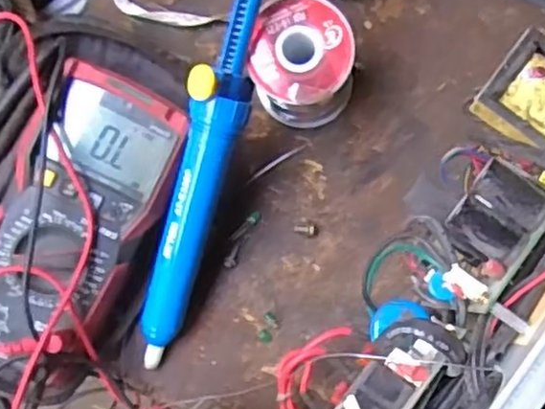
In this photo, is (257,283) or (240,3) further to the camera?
(257,283)

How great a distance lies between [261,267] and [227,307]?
35 millimetres

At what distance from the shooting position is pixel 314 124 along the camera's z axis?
0.459m

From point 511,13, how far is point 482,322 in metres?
0.279

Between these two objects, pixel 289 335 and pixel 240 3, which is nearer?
pixel 240 3

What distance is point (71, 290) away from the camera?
0.405m

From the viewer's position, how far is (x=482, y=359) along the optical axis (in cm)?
25.1

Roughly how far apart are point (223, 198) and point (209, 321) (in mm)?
82

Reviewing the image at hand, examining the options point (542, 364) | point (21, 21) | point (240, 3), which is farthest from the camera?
point (21, 21)

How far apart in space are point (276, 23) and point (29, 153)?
0.162 m

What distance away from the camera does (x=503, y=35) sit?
1.487ft

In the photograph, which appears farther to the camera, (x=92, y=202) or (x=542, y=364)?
(x=92, y=202)

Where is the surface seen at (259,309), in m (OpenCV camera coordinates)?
(-0.009, 0.070, 0.444)

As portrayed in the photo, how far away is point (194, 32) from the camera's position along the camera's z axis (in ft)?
1.553

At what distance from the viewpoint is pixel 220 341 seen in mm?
448

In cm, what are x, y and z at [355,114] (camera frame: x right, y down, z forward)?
(5.7, -6.1, 45.9)

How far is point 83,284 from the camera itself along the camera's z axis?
414 millimetres

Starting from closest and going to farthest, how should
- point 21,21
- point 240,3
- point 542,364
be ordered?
point 542,364 → point 240,3 → point 21,21

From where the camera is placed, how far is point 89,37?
44.7 cm

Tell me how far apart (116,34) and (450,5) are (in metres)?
0.221

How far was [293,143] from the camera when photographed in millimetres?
457

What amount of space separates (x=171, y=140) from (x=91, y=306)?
111mm

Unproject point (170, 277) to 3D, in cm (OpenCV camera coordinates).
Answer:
(-6.1, 4.5, 41.7)
